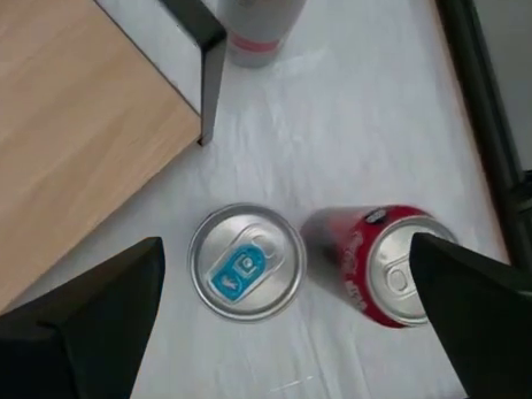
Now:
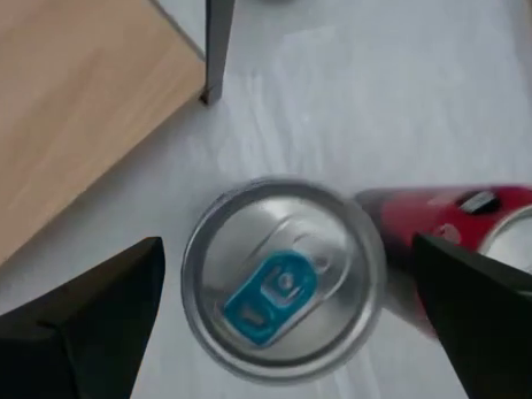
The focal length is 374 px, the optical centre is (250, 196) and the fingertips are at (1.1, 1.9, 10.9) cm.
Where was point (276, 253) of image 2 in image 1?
[242, 246]
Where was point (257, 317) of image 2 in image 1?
[232, 284]
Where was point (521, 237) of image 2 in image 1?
[398, 240]
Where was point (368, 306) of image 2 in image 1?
[298, 277]
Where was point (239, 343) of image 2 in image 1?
[221, 300]
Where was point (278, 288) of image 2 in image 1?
[243, 266]
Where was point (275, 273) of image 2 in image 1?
[241, 257]
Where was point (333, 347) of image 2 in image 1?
[278, 302]
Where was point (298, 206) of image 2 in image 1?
[255, 219]
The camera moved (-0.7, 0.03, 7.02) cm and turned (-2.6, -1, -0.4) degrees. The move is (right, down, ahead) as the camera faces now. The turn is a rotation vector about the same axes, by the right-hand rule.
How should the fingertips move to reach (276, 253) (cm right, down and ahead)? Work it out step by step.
Same point in image 1: (242, 246)
Lens distortion: small
With the camera's turn undone = (242, 246) rotated by (2.6, 1, 0.4) degrees = (248, 229)
Disparity in x = 248 - 276 = -28 px
Pixels from centre = 248 - 250 = -2 px
Depth = (focal length * move right - pixels from centre * move ahead) / disparity = (374 * (-0.7) - (-2) * 7.02) / (-28) = (-261.8 - (-14.04)) / (-28) = -247.76 / (-28) = 8.8 cm
Right of the camera = (x - centre x) * depth / focal length = (276 - 250) * 8.8 / 374 = 0.6 cm
Down from the camera = (y - centre y) * depth / focal length = (253 - 196) * 8.8 / 374 = 1.3 cm
Offset = (right, down, depth) - fingertips = (0.6, 1.3, 8.8) - (1.1, 1.9, 10.9) = (-0.5, -0.6, -2.1) cm
Between the fingers? maybe
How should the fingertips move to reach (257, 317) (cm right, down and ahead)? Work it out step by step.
Same point in image 1: (232, 284)
Lens distortion: small
With the camera's turn undone = (232, 284) rotated by (2.6, 1, 0.4) degrees = (238, 266)
Disparity in y = 266 - 317 = -51 px
Pixels from centre = 266 - 196 = 70 px
Depth = (focal length * move down - pixels from centre * move ahead) / disparity = (374 * 0.03 - 70 * 7.02) / (-51) = (11.22 - 491.4) / (-51) = -480.18 / (-51) = 9.4 cm
Right of the camera = (x - centre x) * depth / focal length = (257 - 250) * 9.4 / 374 = 0.2 cm
Down from the camera = (y - centre y) * depth / focal length = (317 - 196) * 9.4 / 374 = 3.0 cm
Offset = (right, down, depth) - fingertips = (0.2, 3.0, 9.4) - (1.1, 1.9, 10.9) = (-0.9, 1.1, -1.5) cm
Between the fingers? yes
